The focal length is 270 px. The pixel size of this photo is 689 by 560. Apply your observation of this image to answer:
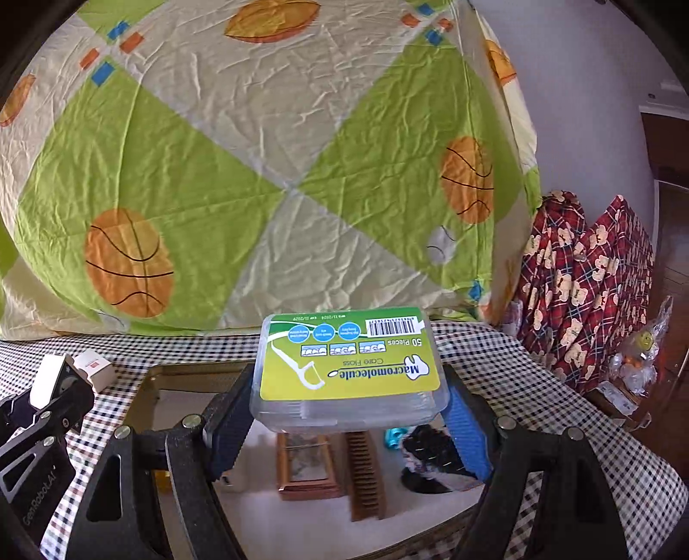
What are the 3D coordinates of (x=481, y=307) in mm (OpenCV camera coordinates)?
(270, 22, 486)

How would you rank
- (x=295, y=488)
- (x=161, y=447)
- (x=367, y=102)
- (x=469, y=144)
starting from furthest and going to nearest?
(x=469, y=144)
(x=367, y=102)
(x=295, y=488)
(x=161, y=447)

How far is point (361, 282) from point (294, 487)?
0.299 m

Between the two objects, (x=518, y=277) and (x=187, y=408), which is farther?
(x=518, y=277)

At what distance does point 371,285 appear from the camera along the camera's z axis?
404mm

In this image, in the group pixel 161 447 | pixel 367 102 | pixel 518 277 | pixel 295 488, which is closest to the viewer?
pixel 161 447

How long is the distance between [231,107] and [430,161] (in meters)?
0.309

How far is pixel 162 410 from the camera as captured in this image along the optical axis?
19.9 cm

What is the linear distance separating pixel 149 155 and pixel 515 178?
68.3 cm

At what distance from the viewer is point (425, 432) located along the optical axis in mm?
164

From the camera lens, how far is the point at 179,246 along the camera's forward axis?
11.46 inches

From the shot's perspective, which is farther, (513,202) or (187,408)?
(513,202)

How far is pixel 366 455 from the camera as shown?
0.592 ft

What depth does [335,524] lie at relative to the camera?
13.2cm

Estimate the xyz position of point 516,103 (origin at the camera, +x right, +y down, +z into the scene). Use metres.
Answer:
(0.359, -0.410, 0.360)

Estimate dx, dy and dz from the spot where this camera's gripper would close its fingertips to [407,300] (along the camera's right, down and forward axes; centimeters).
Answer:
(9.9, -2.9, 30.5)

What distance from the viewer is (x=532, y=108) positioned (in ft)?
1.282

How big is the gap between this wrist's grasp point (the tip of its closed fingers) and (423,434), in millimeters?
86

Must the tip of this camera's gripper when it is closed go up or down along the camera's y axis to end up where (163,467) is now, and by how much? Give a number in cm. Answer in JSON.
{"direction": "down", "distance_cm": 1.8}

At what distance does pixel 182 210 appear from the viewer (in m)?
0.279

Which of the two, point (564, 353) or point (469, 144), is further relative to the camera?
point (564, 353)

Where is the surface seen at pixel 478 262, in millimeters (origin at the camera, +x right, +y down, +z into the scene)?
(246, -65, 452)

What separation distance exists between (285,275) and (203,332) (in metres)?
0.157

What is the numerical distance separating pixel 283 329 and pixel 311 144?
11.49 inches

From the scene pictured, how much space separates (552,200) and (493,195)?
29.5 centimetres

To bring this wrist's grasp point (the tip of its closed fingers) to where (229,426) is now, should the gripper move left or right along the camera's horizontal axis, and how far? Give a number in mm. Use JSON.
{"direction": "left", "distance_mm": 40}

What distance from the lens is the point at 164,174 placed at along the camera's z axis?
0.253m
